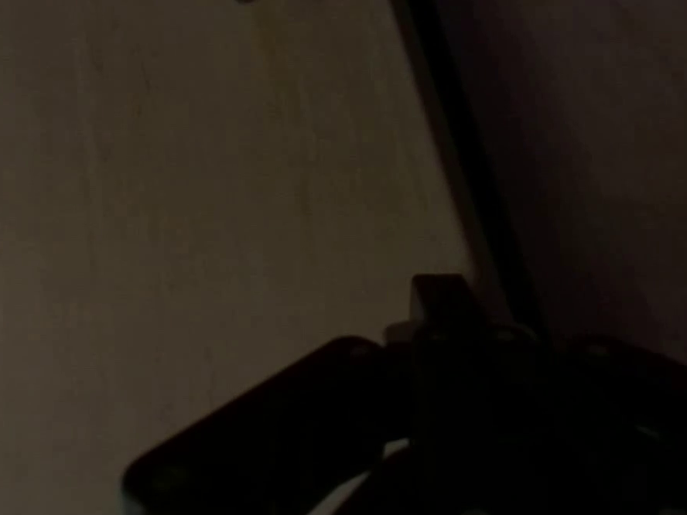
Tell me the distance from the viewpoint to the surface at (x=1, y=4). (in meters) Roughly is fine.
0.42m, roughly.
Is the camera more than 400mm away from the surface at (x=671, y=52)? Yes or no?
no
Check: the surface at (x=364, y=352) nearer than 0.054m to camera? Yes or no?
no
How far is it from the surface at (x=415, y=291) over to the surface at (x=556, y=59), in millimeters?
roughly 119mm
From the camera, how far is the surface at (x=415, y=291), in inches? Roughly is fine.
Somewhere near 6in.
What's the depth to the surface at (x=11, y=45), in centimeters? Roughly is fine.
Its depth is about 40cm.
